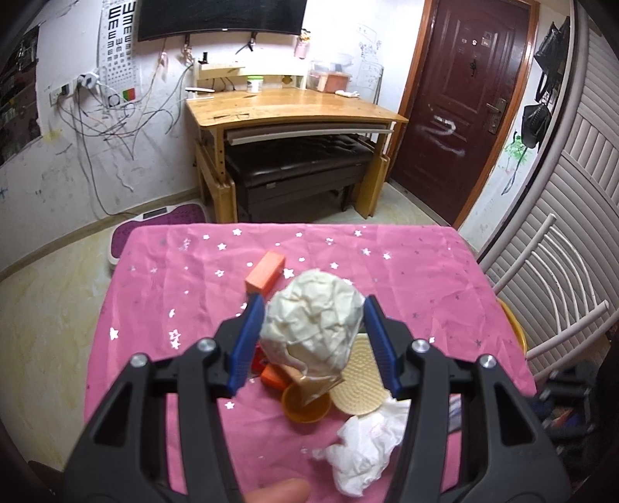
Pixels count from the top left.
Give me the range from the camera to the white tissue at 312,320.
Answer:
about 98 millimetres
How wide is the orange box at 263,276 where the fingers would close on it?
Answer:
about 29 millimetres
So how far away from us is the pink cloth at 175,278 in this picture?
Answer:
about 255 millimetres
